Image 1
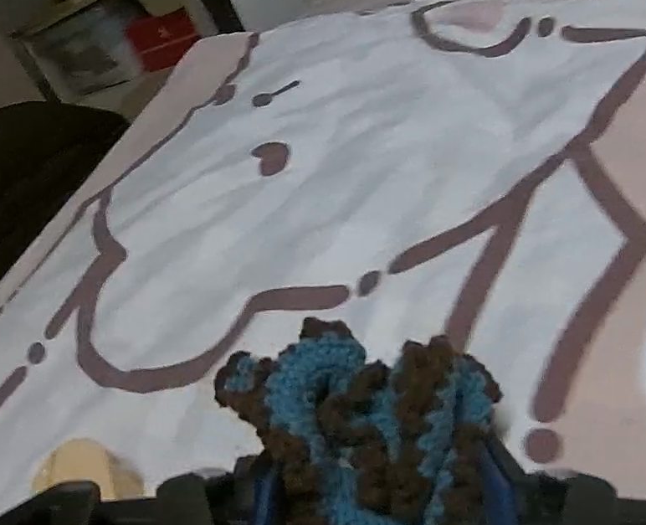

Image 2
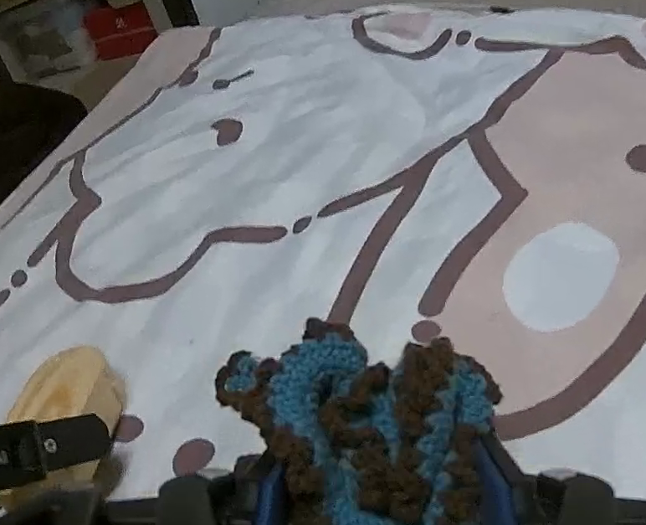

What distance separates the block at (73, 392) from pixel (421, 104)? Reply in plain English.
~26.8 centimeters
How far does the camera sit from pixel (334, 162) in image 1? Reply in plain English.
Roughly 33.6 centimeters from the viewpoint.
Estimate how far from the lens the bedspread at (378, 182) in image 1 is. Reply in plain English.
Roughly 30.8 centimeters.
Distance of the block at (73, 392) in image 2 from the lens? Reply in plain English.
Approximately 25.2 centimeters.
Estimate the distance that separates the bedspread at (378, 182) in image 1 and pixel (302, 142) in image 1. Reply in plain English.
Somewhere around 7.5 centimeters.
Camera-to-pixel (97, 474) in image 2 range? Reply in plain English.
Close to 25.2 centimeters.
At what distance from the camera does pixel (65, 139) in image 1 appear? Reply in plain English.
Pixel (65, 139) in image 1 sits about 99.9 centimeters away.
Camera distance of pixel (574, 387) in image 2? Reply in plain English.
21.8 centimeters.
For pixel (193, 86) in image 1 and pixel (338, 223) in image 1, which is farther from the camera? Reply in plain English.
I think pixel (193, 86) in image 1.
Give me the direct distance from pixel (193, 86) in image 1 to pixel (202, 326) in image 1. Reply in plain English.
Somewhere around 26.7 centimeters.
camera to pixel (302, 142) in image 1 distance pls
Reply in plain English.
I'd say 36.3 centimeters.
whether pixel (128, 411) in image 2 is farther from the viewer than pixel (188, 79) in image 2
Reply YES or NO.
NO.
